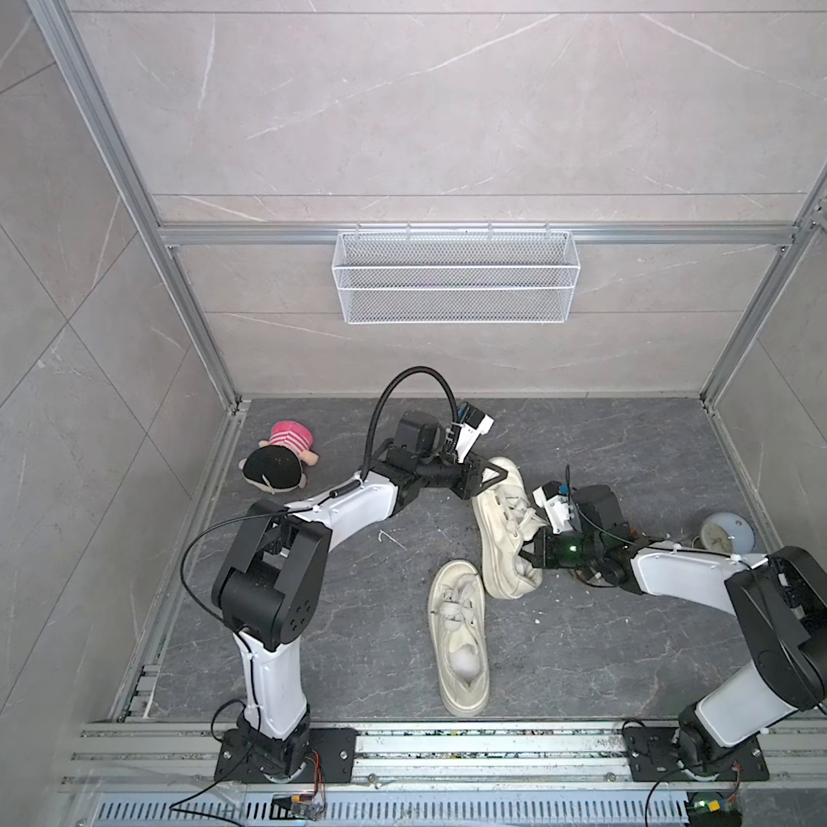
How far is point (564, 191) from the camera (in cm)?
89.0
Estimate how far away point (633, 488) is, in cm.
107.0
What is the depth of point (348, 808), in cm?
71.4
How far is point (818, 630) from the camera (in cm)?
47.8
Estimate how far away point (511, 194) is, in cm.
89.4
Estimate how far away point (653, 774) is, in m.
0.735
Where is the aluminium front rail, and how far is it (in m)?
(124, 772), 0.744 m
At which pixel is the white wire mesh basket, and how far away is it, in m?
(371, 286), 0.956 m
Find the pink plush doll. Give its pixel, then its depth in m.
(280, 460), 1.001 m
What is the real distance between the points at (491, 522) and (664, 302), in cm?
61.8
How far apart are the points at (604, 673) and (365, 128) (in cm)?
97.2
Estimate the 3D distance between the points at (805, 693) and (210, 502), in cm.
103.5
